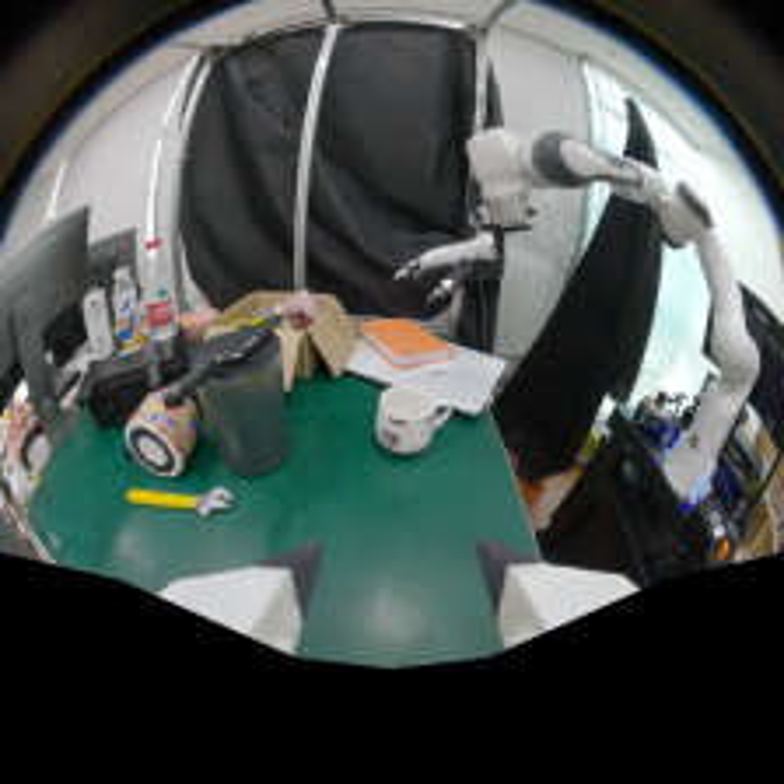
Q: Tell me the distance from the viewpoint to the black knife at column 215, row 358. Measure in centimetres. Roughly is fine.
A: Estimated at 31 centimetres.
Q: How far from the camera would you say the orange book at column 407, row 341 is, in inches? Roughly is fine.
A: It's 30 inches away.
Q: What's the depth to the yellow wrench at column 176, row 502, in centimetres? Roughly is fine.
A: 34 centimetres, roughly.
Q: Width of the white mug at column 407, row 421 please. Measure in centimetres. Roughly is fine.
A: 10 centimetres
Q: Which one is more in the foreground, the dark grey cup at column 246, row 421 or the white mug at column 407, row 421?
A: The dark grey cup is nearer.
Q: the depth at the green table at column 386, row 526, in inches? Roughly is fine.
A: I'd estimate 15 inches.
